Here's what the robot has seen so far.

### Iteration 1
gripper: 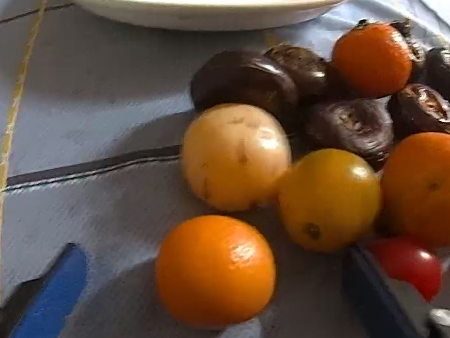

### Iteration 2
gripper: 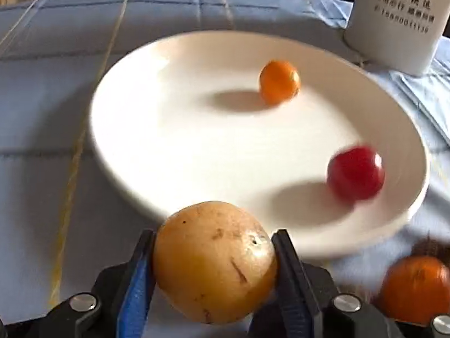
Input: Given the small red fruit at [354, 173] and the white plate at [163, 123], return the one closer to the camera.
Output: small red fruit
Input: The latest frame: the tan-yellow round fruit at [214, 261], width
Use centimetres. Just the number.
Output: 3.8
